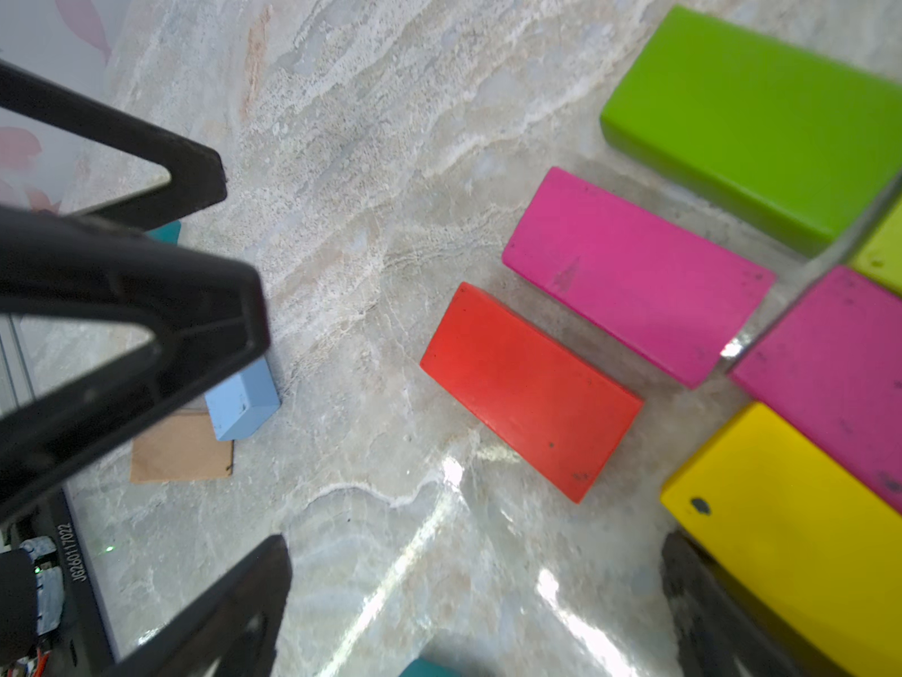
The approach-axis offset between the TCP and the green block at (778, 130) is 3 cm.
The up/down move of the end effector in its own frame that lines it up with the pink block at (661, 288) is 6 cm up.
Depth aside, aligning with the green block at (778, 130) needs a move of 6 cm to the right and 9 cm up.
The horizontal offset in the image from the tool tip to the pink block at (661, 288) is 4 cm to the right.
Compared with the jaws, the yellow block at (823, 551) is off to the right.
